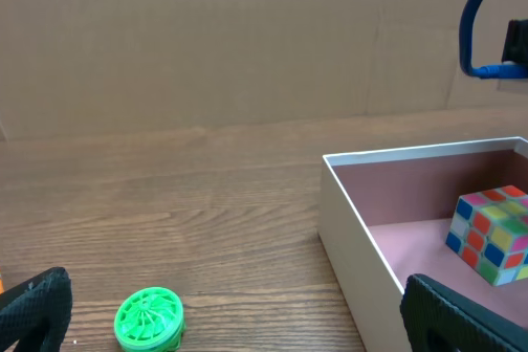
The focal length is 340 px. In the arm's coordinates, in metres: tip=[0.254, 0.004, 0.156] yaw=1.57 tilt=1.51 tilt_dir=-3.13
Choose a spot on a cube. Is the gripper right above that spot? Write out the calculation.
Cube: pixel (502, 240)
Going straight down, the gripper lands: below the image
Gap right in the image ≈ 0.200 m
Gap up in the image ≈ 0.135 m
Image right, in the arm's axes = (cos(yaw), sin(yaw)) = (cos(1.57), sin(1.57)) = (0.001, 1.000)
Image up, in the arm's axes = (-sin(yaw), cos(yaw)) = (-1.000, 0.001)
Move = gap right × image right + gap up × image up = 0.200 × (0.001, 1.000) + 0.135 × (-1.000, 0.001) = (-0.135, 0.200) m
New position = tip + move = (0.254, 0.004) + (-0.135, 0.200) = (0.119, 0.204) m
Distance to move = √((-0.135)² + 0.200²) = 0.241 m
Lined up (within 0.02 m)? 0.241 ≥ 0.02, so no
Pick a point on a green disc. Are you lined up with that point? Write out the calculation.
Green disc: pixel (150, 313)
Going straight down, the gripper lands: below the image
Gap right in the image ≈ -0.073 m
Gap up in the image ≈ 0.097 m
Image right, in the arm's axes = (cos(yaw), sin(yaw)) = (cos(1.57), sin(1.57)) = (0.001, 1.000)
Image up, in the arm's axes = (-sin(yaw), cos(yaw)) = (-1.000, 0.001)
Move = gap right × image right + gap up × image up = -0.073 × (0.001, 1.000) + 0.097 × (-1.000, 0.001) = (-0.097, -0.073) m
New position = tip + move = (0.254, 0.004) + (-0.097, -0.073) = (0.157, -0.069) m
Distance to move = √((-0.097)² + (-0.073)²) = 0.121 m
Lined up (within 0.02 m)? 0.121 ≥ 0.02, so no
